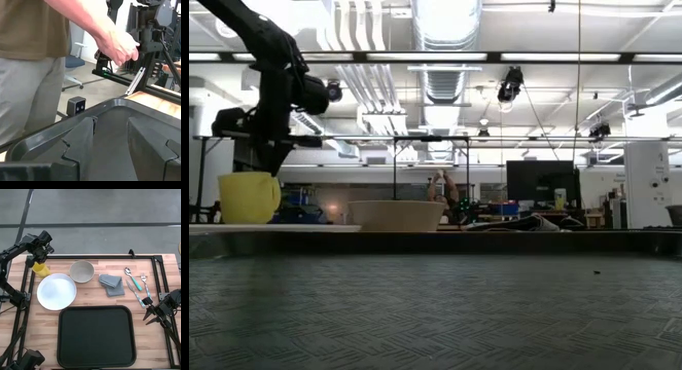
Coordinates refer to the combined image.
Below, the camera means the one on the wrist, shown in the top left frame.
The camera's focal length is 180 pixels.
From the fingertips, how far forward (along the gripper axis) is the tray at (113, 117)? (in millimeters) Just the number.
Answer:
362
